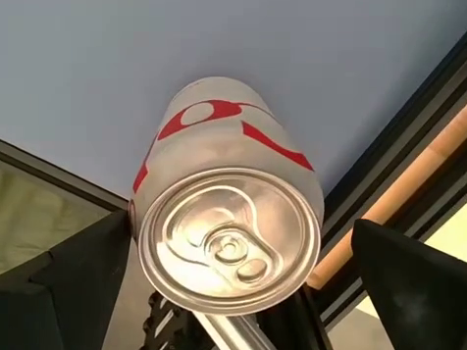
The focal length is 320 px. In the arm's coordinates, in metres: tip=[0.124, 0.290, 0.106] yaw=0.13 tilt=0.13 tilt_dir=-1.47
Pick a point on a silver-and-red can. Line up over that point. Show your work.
Silver-and-red can: at (227, 216)
Going straight down, the gripper lands at: (246, 232)
Gap right in the image ~ -0.007 m
Gap up in the image ~ 0.013 m
Image right, in the arm's axes = (cos(yaw), sin(yaw)) = (cos(0.13), sin(0.13)) = (0.992, 0.130)
Image up, in the arm's axes = (-sin(yaw), cos(yaw)) = (-0.130, 0.992)
Move = gap right * image right + gap up * image up = -0.007 * (0.992, 0.130) + 0.013 * (-0.130, 0.992) = (-0.009, 0.012) m
Target = tip + move = (0.124, 0.290) + (-0.009, 0.012) = (0.115, 0.302) m
Length of the move = sqrt((-0.009)**2 + 0.012**2) = 0.015 m
Lined up before moving (within 0.02 m)? 0.015 < 0.02, so yes
